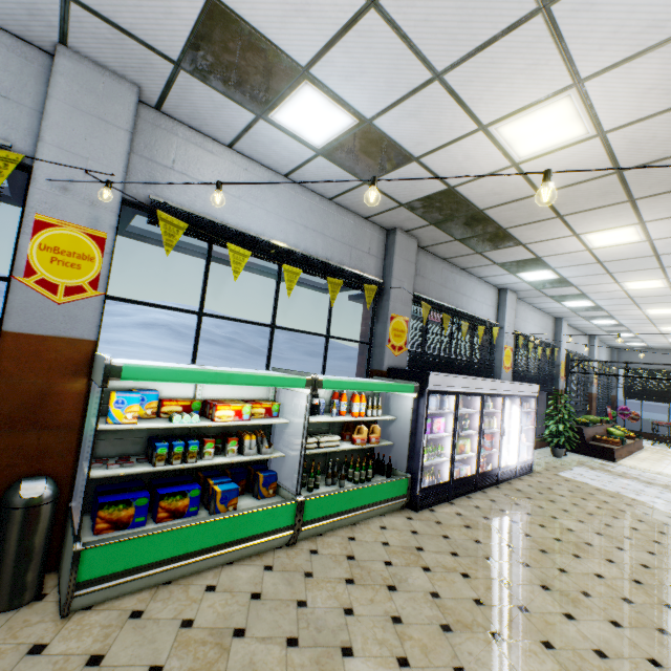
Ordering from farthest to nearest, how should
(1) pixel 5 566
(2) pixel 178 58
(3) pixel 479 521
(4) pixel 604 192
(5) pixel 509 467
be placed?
(5) pixel 509 467 → (3) pixel 479 521 → (4) pixel 604 192 → (2) pixel 178 58 → (1) pixel 5 566

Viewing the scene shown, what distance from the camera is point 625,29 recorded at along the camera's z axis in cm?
254

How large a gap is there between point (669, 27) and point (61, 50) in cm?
518

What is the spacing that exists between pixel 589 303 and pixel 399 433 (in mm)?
8676

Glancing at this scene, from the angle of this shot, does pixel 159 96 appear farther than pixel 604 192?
No

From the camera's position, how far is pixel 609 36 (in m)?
2.60

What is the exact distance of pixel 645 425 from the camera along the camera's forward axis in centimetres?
1864

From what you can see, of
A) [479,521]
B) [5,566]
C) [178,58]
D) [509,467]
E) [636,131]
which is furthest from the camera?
[509,467]

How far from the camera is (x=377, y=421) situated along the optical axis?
20.2ft

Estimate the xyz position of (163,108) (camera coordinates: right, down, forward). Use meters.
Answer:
(-2.02, -2.66, 3.94)

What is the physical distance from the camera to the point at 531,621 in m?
3.24

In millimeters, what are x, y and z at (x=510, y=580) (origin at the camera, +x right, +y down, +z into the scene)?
(2018, 2830, 3879)

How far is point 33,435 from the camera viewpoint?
311 centimetres

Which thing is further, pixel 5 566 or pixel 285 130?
pixel 285 130

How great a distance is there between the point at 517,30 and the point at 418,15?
79cm

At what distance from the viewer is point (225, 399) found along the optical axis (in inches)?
167

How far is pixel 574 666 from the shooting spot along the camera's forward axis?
2.77 metres

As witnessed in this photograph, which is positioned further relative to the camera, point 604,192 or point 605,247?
point 605,247

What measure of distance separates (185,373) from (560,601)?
15.1 feet

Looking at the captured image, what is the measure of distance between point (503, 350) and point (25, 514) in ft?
33.4

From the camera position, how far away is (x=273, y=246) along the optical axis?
16.0ft

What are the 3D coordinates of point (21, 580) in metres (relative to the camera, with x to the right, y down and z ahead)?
(-2.57, 2.01, 2.75)

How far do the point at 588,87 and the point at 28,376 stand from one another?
5.77m
